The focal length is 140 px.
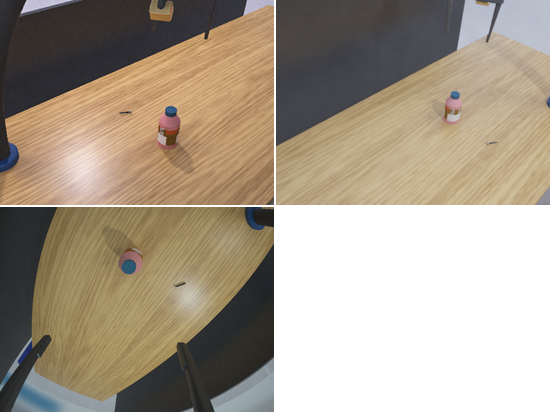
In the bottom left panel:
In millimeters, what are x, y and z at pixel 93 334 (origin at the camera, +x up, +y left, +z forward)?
(-104, 183, 546)

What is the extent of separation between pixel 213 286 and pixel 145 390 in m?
0.79

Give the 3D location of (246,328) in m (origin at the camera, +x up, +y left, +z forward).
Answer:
(-0.076, -0.447, 0.433)

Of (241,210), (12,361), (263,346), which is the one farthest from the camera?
(12,361)

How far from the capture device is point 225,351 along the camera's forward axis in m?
0.48

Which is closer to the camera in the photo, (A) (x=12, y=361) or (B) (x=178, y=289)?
(B) (x=178, y=289)

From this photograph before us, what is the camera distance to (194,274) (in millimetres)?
389

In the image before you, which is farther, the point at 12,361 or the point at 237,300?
the point at 12,361

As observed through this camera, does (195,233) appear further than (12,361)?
No

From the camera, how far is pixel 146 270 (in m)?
0.39

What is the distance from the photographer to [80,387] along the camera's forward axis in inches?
34.88

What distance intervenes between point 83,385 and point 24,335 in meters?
0.68

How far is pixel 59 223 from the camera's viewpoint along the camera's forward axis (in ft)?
1.02

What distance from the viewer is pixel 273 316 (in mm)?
328

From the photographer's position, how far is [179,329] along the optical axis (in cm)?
51.0

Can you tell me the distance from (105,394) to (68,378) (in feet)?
1.03

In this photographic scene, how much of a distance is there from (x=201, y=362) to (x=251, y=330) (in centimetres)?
27.7

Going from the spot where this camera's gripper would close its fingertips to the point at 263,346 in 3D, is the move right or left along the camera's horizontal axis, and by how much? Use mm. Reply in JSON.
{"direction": "right", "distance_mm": 471}

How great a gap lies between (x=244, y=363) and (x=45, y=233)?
1.13 m

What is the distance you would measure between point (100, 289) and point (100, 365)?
1.447 ft

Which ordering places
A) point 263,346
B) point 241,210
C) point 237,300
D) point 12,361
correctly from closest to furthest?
point 241,210
point 263,346
point 237,300
point 12,361

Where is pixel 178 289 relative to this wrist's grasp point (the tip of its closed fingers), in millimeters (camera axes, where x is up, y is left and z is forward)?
(90, -153, 317)

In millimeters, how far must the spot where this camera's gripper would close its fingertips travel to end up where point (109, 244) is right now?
331

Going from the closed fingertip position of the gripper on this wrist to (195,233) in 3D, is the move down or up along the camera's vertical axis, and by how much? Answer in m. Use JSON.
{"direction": "up", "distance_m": 0.242}

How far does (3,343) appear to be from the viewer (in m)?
0.58

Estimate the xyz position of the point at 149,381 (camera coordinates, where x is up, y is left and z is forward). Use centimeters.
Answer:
(-50.4, -8.5, 85.9)

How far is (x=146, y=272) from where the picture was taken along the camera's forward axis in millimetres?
396
